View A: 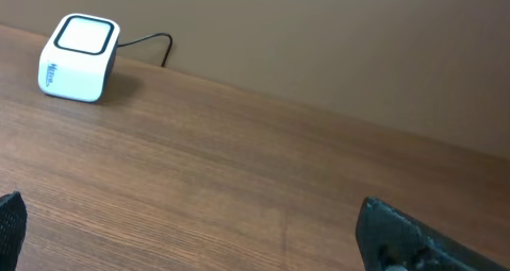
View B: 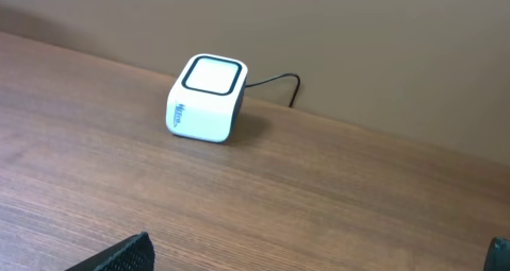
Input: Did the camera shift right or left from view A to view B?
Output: left
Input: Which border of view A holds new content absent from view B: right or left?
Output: right
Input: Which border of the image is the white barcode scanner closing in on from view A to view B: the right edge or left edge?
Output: right edge
